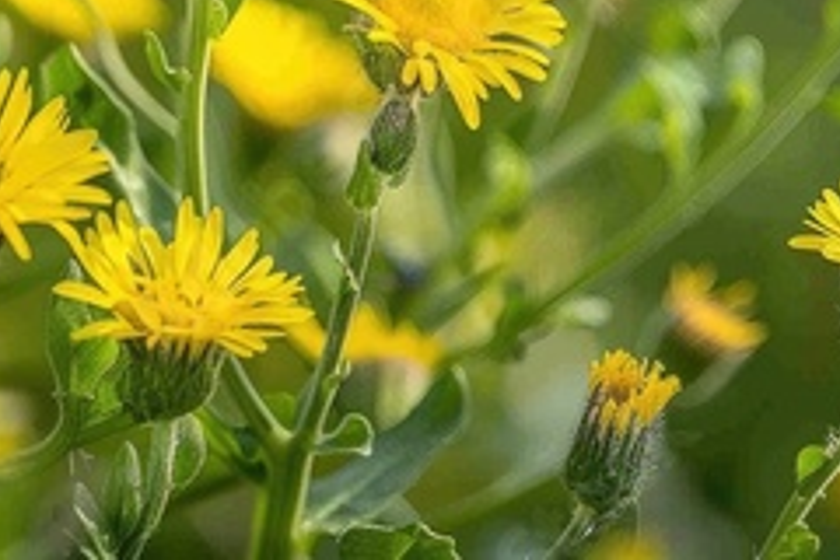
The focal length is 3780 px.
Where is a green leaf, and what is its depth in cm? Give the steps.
Pixel: (393, 456)
Edges: (316, 523), (467, 386)
Span in the image = √((467 - 316)² + (523 - 386)²) = 204 px
Actual span ≈ 2.4 cm
Depth = focal length × actual span / span in the image = 3780 × 2.4 / 204 = 44.5 cm
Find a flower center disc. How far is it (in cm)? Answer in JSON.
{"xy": [435, 1], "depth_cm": 41.4}
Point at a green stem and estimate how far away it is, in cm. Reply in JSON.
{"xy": [775, 117], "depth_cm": 50.3}
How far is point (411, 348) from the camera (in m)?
0.49
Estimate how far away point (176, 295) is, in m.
0.40
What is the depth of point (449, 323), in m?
0.50
